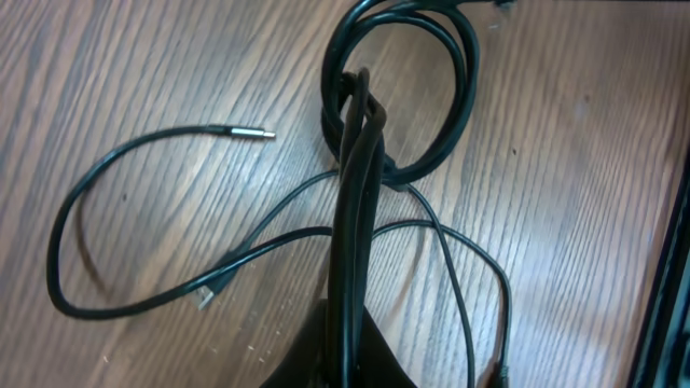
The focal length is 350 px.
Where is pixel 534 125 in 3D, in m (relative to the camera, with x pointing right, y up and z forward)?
(0.149, 0.055, 0.276)

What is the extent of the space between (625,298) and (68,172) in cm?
41.7

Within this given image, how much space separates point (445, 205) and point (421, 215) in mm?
21

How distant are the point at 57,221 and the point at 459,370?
28.7cm

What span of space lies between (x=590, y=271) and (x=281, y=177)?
251 millimetres

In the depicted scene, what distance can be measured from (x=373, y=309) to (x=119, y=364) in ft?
0.54

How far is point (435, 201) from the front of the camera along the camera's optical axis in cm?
25.9

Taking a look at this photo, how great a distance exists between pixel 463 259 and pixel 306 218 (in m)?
0.12

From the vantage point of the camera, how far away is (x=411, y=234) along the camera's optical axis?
254 mm

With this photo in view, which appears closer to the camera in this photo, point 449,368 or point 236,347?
point 236,347

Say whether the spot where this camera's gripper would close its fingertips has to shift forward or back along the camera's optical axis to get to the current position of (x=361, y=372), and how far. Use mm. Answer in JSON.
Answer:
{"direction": "back", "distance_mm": 35}

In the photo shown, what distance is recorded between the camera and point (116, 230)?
0.22 m

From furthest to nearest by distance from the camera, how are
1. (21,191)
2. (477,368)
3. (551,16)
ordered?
(551,16)
(477,368)
(21,191)

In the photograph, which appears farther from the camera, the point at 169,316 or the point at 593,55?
the point at 593,55

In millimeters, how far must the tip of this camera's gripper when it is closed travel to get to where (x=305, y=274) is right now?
148

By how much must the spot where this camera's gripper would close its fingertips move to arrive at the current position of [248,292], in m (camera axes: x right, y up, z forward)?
(-0.064, -0.032, 0.138)

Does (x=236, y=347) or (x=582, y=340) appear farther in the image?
(x=582, y=340)

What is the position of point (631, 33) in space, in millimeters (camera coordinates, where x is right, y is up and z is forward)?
(244, 138, 297)

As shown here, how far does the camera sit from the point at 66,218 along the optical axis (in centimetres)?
21.8

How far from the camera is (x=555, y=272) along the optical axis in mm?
271

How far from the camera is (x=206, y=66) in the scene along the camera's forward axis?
23.9cm

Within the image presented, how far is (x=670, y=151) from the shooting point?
29.6 cm

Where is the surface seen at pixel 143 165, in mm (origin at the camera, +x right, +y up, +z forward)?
(-132, 19, 228)

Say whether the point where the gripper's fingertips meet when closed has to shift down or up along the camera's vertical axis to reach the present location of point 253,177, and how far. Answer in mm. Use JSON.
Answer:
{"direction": "up", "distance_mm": 45}

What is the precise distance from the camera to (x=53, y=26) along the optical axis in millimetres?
225

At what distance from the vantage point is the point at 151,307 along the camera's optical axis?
22.2cm

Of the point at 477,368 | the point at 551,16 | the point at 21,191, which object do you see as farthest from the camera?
the point at 551,16
